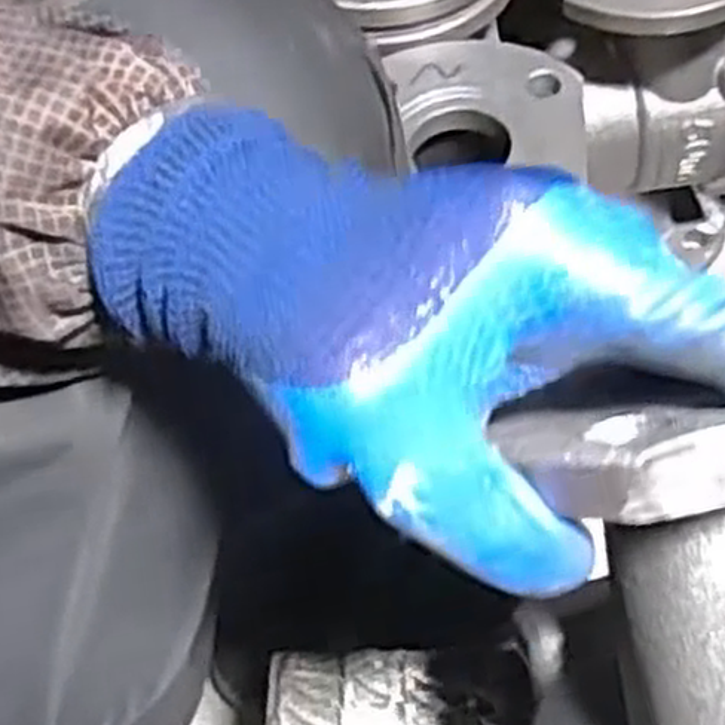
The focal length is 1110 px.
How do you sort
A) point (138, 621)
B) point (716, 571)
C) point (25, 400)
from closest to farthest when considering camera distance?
1. point (716, 571)
2. point (25, 400)
3. point (138, 621)

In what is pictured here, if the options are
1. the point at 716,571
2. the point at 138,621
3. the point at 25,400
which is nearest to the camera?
the point at 716,571

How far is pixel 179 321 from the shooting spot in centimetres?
25.6

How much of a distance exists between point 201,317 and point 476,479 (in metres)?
0.071

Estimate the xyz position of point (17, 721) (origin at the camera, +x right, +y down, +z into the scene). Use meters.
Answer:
(-0.105, 0.110, 0.351)

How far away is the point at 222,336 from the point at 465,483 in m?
0.063

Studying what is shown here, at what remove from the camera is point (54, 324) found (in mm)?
274

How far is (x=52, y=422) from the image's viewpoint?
0.316m

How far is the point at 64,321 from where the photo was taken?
27.6 centimetres

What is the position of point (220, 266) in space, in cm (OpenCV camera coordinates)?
(-3.0, -2.1, 24.7)

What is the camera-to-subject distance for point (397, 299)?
0.748ft

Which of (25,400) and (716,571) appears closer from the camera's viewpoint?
(716,571)

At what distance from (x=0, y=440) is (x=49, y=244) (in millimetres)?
78

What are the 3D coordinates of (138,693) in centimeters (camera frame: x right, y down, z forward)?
(-7.5, 11.2, 38.2)

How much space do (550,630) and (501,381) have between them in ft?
0.419

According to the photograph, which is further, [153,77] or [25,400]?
[25,400]

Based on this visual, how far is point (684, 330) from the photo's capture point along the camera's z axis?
0.223 metres

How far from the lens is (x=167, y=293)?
0.832 feet

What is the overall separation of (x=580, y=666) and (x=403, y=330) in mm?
148

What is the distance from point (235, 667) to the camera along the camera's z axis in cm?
68.8

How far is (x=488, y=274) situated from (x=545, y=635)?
155 millimetres

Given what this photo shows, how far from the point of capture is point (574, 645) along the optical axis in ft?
1.080
